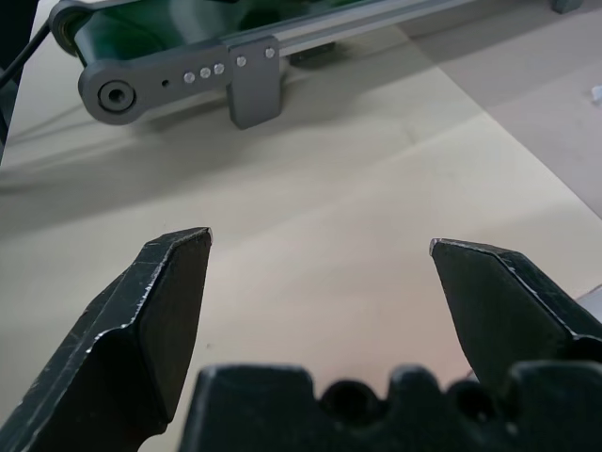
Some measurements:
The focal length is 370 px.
The surface at (29,117) is further than the surface at (531,349) by how much (cm)?
=> 22.5
I'd like the distance from the camera to the surface at (219,73). Answer in cm.
=> 24.4
Please give distance of the surface at (239,414) from the surface at (531,349). Answer in cm.
=> 5.4
What is the direct line distance between the surface at (156,275) and the surface at (90,153) (cm)?
=> 24.3
Please report the distance between the lens and the surface at (403,128). Answer in cm.
=> 29.7
which one is more distant the surface at (239,414) or the surface at (90,153)
=> surface at (90,153)
Is the separation between the surface at (156,275) and the camera under 3 centimeters? (yes/no)
=> No.
